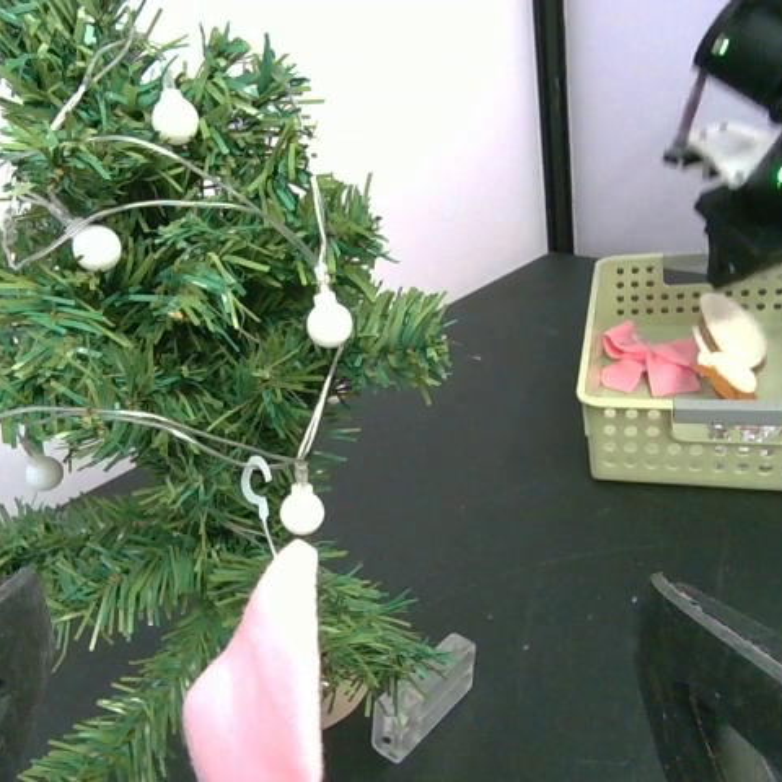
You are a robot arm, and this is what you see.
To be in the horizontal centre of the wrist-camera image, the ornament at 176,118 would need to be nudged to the right.
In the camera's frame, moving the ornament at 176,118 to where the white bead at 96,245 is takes 2.5 cm to the left, 4.3 cm down and 0.5 cm back.
